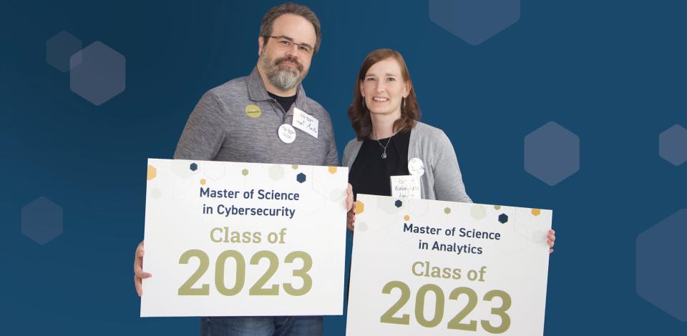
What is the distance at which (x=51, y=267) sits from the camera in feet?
10.3

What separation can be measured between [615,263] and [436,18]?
2011 mm

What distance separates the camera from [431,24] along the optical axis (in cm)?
331

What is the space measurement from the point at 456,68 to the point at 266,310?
213 centimetres

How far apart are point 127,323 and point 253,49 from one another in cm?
199

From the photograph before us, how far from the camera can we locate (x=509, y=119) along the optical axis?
3281 millimetres

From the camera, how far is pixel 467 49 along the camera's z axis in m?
3.29

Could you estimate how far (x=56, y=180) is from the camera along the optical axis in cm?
314

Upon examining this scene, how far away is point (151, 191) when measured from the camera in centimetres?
179

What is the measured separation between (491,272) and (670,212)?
2.04 metres

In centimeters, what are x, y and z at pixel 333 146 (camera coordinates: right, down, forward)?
(-5, -10, 232)

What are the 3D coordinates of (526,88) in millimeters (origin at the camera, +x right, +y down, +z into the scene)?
(1210, -528, 3268)

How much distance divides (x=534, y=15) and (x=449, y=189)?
5.55 feet

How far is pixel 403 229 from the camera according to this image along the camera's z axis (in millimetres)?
1895

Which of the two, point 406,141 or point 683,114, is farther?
point 683,114

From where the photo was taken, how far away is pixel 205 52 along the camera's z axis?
129 inches

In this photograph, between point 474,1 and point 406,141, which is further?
point 474,1

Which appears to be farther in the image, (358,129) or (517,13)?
(517,13)

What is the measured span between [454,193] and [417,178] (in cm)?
18

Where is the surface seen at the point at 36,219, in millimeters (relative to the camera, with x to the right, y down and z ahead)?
(-1934, 326, 3107)

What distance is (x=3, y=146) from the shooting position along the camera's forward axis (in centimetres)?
306
